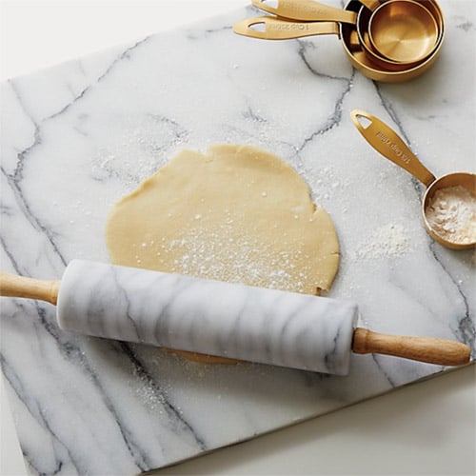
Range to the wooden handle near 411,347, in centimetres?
108.7 cm.
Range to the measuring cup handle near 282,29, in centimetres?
118.5 cm.
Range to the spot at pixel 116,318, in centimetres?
110.9 cm.
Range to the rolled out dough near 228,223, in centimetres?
116.0 cm.
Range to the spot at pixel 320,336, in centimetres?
108.8 cm.
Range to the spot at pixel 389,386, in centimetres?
113.4 cm.
